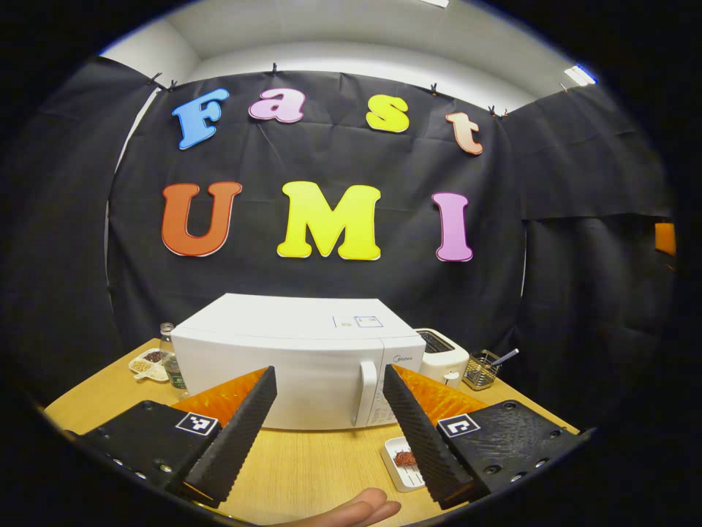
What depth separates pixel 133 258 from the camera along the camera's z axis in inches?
21.75

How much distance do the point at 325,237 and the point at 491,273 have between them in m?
0.656

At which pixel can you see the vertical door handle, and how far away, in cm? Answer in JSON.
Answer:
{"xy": [365, 391], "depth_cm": 29.3}

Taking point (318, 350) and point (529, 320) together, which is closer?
point (318, 350)

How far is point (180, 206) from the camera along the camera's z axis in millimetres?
610

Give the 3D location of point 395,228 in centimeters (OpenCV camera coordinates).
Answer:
(15.3, -13.6, 77.4)

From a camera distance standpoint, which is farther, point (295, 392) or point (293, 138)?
point (293, 138)

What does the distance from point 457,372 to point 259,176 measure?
2.724 feet

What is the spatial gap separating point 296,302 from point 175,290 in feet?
1.539

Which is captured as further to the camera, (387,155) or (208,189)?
(387,155)

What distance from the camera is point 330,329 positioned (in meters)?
0.361

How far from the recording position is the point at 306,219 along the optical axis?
2.377ft

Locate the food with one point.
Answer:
(406,460)

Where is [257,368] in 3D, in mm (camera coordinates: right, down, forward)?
(-128, 166, 276)

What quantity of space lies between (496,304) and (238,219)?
1034mm

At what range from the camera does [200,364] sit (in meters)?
0.259

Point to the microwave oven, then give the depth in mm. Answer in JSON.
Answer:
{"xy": [299, 359], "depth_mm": 287}

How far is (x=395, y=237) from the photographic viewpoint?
77.1cm

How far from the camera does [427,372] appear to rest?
384 mm

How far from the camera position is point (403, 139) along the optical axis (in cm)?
76.0
